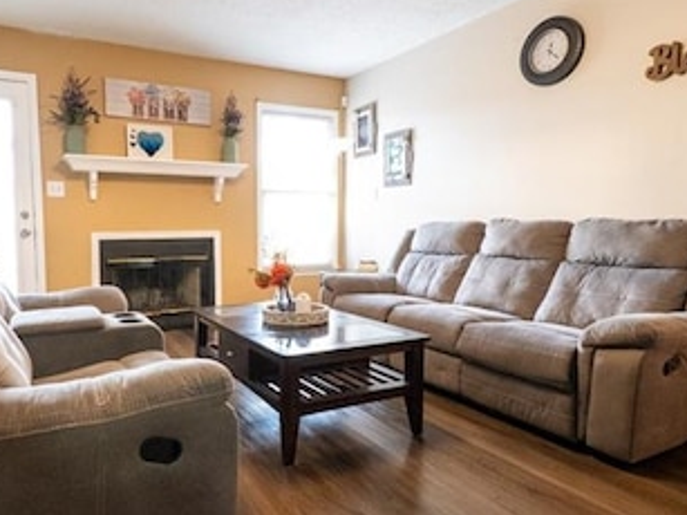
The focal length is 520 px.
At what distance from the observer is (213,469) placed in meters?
1.31

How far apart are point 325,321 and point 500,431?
94 centimetres

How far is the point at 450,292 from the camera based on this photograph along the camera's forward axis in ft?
11.9

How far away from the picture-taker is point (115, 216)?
13.6 ft

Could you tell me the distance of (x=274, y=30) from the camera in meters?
3.95

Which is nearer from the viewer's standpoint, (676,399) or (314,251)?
(676,399)

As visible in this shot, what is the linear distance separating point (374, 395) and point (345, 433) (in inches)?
11.0

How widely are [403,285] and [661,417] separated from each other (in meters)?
1.93

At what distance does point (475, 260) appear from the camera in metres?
3.57

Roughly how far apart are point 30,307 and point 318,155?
343 centimetres

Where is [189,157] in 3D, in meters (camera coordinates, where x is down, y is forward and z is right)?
(-0.87, 4.44, -1.41)

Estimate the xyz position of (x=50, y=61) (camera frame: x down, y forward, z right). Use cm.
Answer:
(-152, 376, -231)

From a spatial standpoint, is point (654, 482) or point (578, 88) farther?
point (578, 88)

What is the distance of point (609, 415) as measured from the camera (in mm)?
2181

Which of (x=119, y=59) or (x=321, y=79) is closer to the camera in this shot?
(x=119, y=59)

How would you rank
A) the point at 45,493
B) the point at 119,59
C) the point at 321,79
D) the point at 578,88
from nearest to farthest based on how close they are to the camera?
1. the point at 45,493
2. the point at 578,88
3. the point at 119,59
4. the point at 321,79

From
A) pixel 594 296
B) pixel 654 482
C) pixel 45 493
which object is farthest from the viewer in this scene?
pixel 594 296

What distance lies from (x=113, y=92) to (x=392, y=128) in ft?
7.99

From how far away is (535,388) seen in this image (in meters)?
2.47

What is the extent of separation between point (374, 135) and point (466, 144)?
43.9 inches

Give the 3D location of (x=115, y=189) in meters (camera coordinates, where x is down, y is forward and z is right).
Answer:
(-0.57, 4.13, -1.95)

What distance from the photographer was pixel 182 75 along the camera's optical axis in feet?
14.4

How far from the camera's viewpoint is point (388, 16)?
3836 millimetres
